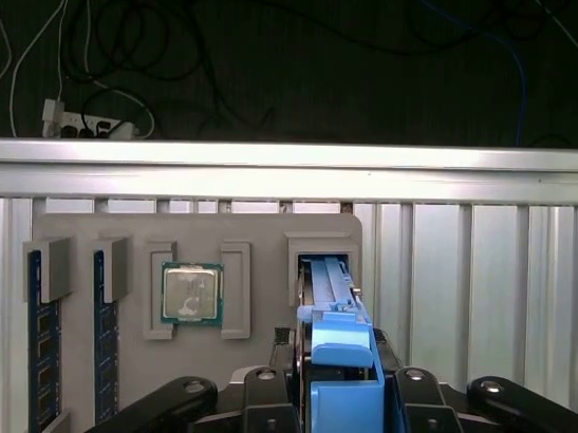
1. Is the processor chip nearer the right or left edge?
Left.
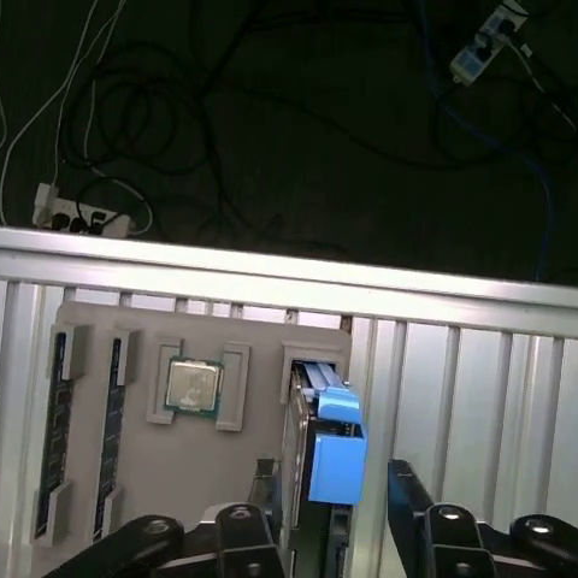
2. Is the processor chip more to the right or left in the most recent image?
Left.
